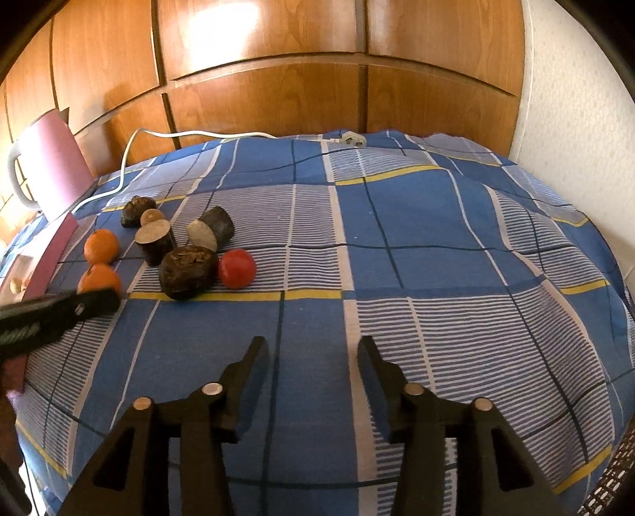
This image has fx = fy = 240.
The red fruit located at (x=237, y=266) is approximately 0.025 metres in width.
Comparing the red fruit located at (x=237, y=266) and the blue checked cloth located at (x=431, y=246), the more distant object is the blue checked cloth.
